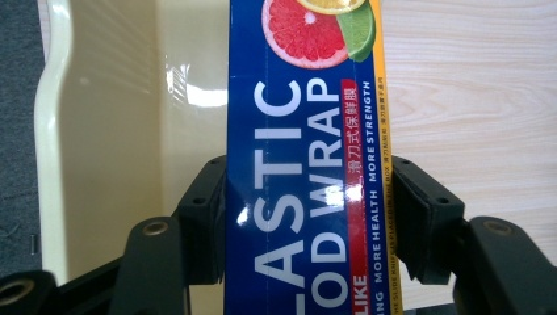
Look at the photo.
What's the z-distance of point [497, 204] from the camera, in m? 0.350
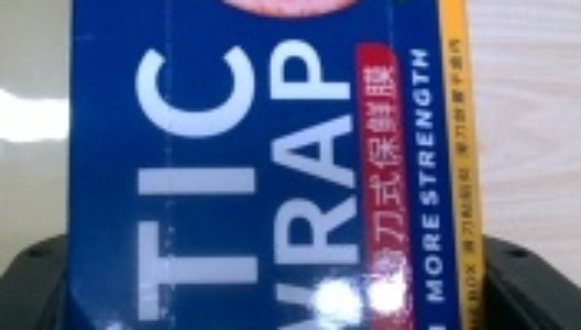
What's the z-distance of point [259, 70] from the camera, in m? 0.092
